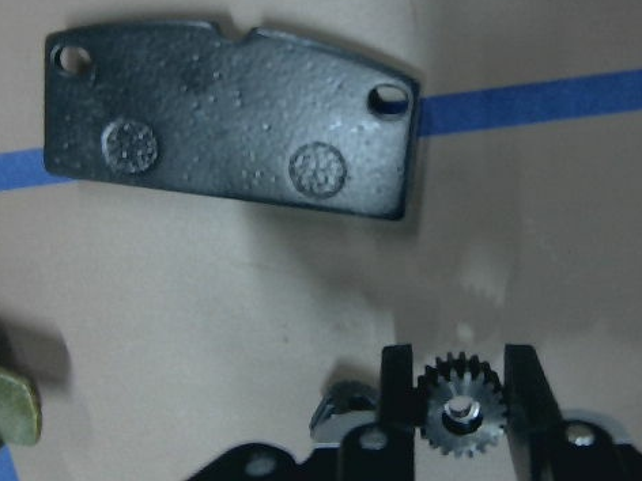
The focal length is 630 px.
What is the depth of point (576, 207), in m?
0.16
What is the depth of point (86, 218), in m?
0.17
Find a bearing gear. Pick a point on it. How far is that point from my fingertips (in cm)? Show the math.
Where the fingertips would meet: pixel (457, 384), depth ≈ 16.0 cm
Bearing gear: pixel (461, 387), depth ≈ 14.8 cm
Forward = object depth − fingertip depth = 14.8 − 16.0 = -1.2 cm
Right of the fingertips ≈ 0.0 cm
Down from the fingertips ≈ -0.4 cm
Total distance = √(forward² + right² + down²) = √((-1.2)² + 0.0² + (-0.4)²) = 1.3 cm
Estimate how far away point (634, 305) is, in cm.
16.7
